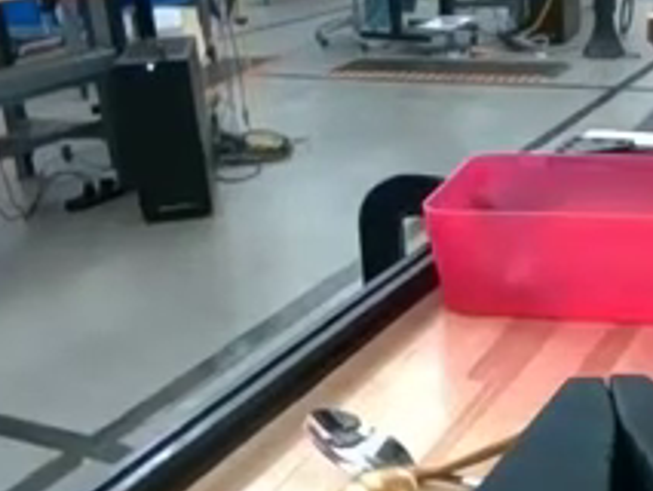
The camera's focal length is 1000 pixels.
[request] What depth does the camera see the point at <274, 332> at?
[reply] Roughly 2.73 m.
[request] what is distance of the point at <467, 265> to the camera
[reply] Depth: 0.58 m.
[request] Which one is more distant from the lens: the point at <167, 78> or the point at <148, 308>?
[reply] The point at <167, 78> is the farther one.
